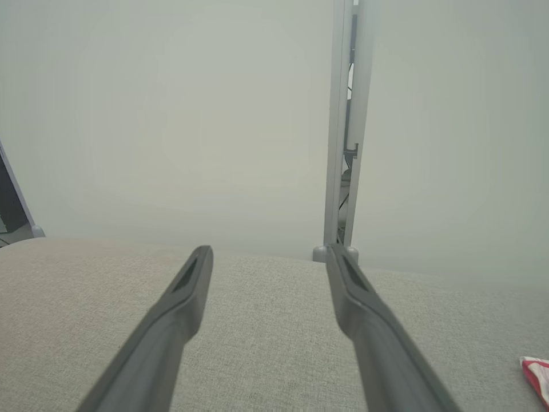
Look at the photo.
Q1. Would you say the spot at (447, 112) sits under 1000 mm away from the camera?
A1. Yes

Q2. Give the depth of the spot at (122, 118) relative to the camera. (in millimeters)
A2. It's 713 mm away.

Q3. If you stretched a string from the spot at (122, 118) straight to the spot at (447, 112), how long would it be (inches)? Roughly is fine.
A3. I'd say 29 in.

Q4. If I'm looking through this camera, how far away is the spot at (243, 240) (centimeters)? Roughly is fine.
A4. Maybe 78 cm.

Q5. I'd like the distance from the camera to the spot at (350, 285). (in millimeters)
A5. About 84 mm from the camera.

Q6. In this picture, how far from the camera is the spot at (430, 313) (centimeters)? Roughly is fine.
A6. The depth is 33 cm.

